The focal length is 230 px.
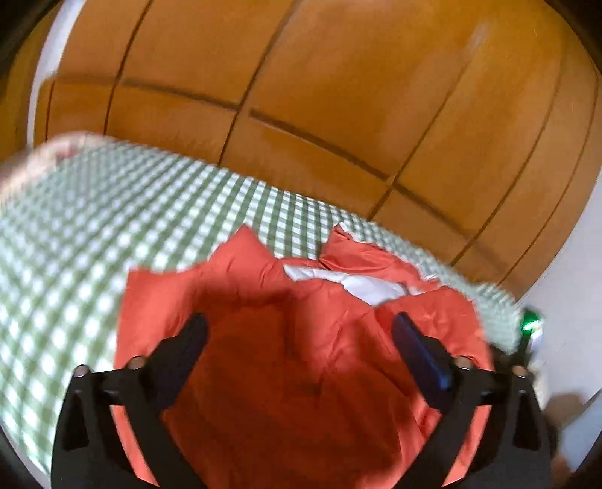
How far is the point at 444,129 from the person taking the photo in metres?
0.42

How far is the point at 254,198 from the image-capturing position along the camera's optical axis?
0.46m

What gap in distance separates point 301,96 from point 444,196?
0.45 m

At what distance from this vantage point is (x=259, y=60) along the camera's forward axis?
0.36 m

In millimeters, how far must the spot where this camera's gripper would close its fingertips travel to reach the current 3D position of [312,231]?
335

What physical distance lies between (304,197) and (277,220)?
0.14 m

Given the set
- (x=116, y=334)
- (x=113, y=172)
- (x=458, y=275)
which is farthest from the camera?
(x=458, y=275)

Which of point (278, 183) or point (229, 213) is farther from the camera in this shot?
point (278, 183)

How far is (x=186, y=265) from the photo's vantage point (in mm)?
284

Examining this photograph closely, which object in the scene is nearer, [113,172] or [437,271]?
[113,172]

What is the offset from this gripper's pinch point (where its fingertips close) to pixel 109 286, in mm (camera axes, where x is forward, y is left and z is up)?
(72, 226, -7)

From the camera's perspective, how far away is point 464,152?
447mm

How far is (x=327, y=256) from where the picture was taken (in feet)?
1.15

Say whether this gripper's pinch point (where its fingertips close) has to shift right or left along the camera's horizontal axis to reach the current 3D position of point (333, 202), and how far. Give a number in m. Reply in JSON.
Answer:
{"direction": "right", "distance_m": 0.085}

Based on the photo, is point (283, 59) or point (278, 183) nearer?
point (283, 59)

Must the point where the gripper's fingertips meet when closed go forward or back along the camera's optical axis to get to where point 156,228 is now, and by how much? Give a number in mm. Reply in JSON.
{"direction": "forward", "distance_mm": 170}

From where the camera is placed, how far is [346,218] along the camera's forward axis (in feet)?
1.82

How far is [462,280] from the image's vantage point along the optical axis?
0.67 metres

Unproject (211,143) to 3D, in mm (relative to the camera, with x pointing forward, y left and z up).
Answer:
(473, 209, 253)

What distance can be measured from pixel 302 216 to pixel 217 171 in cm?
21.5

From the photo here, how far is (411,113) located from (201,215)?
494mm

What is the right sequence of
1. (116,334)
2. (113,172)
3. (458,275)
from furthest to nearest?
1. (458,275)
2. (113,172)
3. (116,334)

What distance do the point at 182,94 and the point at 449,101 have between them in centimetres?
62.7

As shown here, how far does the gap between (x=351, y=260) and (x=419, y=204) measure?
35.4cm

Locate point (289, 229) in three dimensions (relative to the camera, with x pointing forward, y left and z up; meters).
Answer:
(0.427, 0.020, 0.040)

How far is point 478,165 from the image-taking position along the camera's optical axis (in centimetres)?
45.9

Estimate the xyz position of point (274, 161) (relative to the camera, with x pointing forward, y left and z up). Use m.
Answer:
(0.515, 0.061, 0.211)
